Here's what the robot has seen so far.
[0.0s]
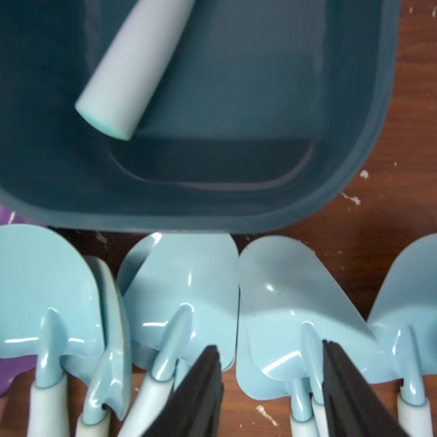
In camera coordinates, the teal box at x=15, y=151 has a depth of 0.118 m.
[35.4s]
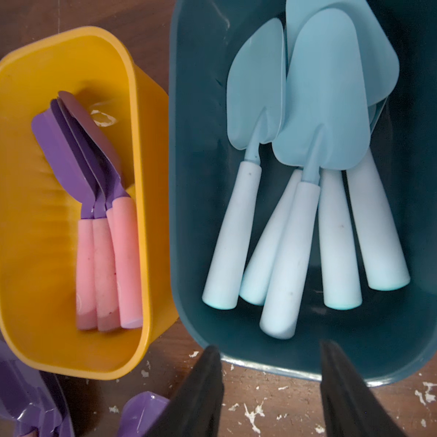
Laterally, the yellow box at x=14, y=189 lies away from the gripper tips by 0.243 m left.
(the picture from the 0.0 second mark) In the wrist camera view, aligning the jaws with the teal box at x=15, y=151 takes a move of 0.121 m left and 0.062 m up.
